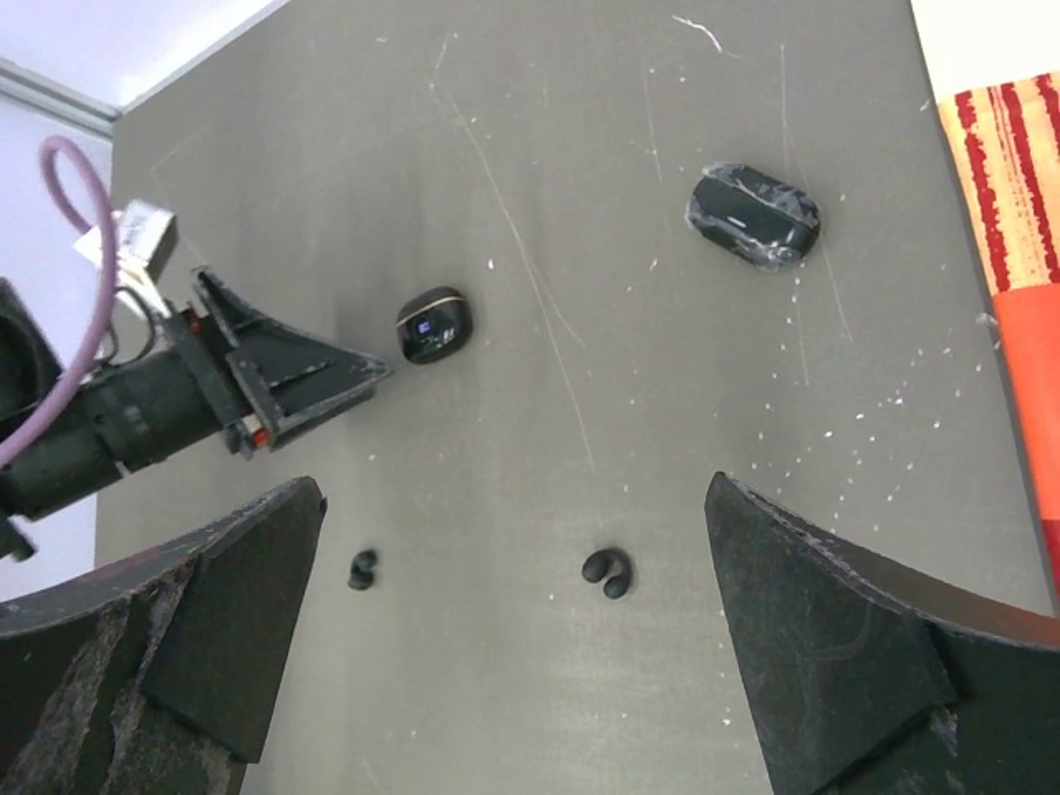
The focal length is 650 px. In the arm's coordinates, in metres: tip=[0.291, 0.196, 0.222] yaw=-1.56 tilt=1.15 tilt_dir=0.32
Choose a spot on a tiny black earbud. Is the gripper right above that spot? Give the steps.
Tiny black earbud: pixel (613, 558)
Where the gripper would land: (751, 508)
Error right in the picture ≈ -0.074 m
Error up in the picture ≈ -0.027 m
Picture right, in the arm's axes = (cos(yaw), sin(yaw)) = (cos(-1.56), sin(-1.56)) = (0.011, -1.000)
Picture up, in the arm's axes = (-sin(yaw), cos(yaw)) = (1.000, 0.011)
Move = error right * picture right + error up * picture up = -0.074 * (0.011, -1.000) + (-0.027) * (1.000, 0.011) = (-0.028, 0.074) m
Target = tip + move = (0.291, 0.196) + (-0.028, 0.074) = (0.263, 0.270) m
Distance to move = sqrt((-0.028)^2 + 0.074^2) = 0.079 m
Lined up (within 0.02 m)? 0.079 >= 0.02, so no
